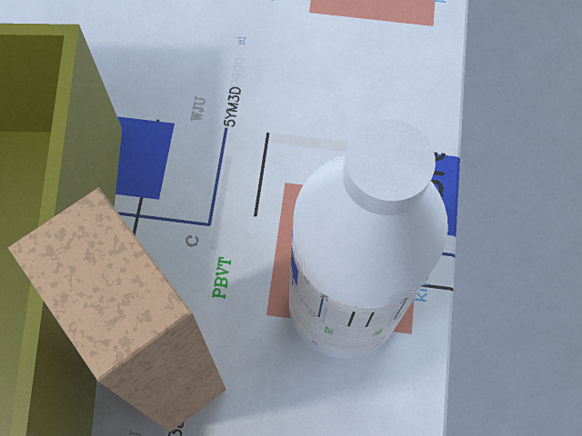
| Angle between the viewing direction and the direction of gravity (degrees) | 21 |
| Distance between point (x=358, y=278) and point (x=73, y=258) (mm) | 106 |
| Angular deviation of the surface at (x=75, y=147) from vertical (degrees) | 0 |
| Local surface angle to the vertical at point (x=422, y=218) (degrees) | 26 |
